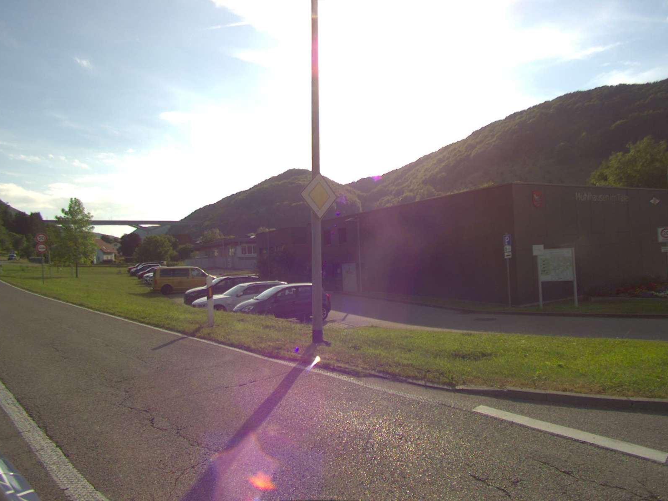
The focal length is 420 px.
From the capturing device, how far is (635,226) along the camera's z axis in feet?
82.1

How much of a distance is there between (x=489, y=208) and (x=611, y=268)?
28.5ft

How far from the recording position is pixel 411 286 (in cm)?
2622

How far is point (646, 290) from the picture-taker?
18805mm

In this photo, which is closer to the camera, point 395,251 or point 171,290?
point 395,251

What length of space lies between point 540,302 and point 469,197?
6.08 meters

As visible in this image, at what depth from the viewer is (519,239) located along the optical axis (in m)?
19.7

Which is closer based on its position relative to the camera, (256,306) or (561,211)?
(256,306)

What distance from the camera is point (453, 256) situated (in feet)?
75.7

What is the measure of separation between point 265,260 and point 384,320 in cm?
2924

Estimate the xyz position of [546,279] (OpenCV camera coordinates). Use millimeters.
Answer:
(8567, 1129, 17055)

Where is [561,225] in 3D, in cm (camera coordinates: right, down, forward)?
(1148, -123, 2135)

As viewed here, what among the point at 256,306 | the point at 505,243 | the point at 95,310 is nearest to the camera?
the point at 95,310

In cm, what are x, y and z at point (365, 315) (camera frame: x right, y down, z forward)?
(135, 276, 1820)

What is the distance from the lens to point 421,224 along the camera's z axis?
2504cm

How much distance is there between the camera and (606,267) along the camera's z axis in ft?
75.9

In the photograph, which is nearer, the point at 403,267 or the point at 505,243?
the point at 505,243

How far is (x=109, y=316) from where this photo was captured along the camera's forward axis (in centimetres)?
1089

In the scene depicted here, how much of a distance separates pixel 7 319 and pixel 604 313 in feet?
58.7

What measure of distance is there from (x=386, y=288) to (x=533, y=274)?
10.4m

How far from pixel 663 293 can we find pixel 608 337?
10.6 metres

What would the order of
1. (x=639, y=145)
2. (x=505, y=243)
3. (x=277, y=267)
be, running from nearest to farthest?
(x=505, y=243) → (x=277, y=267) → (x=639, y=145)

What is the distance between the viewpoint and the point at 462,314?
60.3 ft
